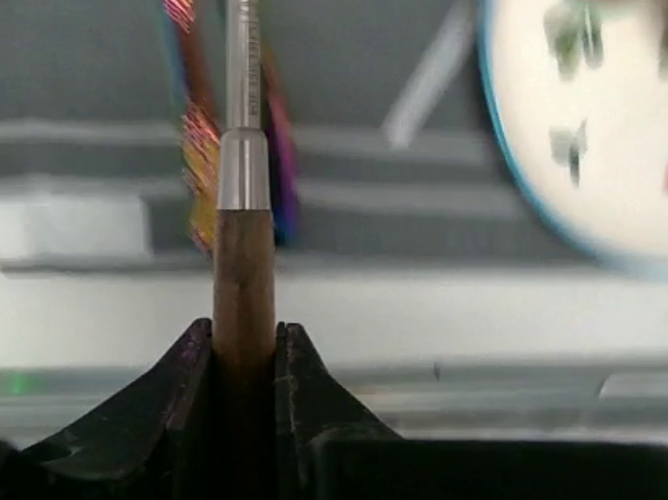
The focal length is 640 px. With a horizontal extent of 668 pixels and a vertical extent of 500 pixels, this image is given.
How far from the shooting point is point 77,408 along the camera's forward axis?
28.9 centimetres

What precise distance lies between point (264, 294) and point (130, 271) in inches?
6.21

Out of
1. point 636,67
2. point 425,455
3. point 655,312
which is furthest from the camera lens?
point 655,312

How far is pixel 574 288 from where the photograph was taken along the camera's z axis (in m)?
0.289

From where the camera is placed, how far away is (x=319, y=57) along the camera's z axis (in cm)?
23.0

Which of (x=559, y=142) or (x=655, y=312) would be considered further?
(x=655, y=312)

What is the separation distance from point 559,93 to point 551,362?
0.423 feet

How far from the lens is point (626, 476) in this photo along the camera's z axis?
3.4 centimetres

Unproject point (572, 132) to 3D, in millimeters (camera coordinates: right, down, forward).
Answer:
(89, -44, 248)

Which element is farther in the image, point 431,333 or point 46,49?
point 431,333

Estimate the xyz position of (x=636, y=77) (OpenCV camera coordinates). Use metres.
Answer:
(0.109, -0.063, 0.244)

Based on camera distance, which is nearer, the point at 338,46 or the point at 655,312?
the point at 338,46

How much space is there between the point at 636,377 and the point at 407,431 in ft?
0.367

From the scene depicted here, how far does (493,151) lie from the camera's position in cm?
25.2

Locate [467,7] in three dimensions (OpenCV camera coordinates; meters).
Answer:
(0.046, -0.084, 0.228)

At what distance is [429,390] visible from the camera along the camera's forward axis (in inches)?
12.03

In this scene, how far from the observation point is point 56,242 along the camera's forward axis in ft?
0.802

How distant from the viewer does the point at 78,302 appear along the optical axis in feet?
0.866

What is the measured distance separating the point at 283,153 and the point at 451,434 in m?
0.167

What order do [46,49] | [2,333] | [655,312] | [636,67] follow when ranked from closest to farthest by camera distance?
[46,49]
[636,67]
[2,333]
[655,312]

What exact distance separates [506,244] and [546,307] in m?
0.042

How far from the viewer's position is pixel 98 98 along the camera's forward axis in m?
0.225

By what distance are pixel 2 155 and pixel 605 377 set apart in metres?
0.283
